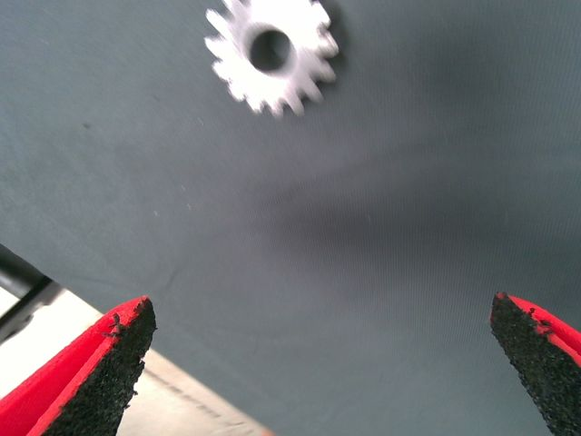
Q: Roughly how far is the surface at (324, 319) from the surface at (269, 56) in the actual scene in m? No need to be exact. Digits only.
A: 0.14
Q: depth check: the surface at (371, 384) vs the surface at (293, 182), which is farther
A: surface at (371, 384)
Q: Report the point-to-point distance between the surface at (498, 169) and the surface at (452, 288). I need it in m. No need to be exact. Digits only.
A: 0.06
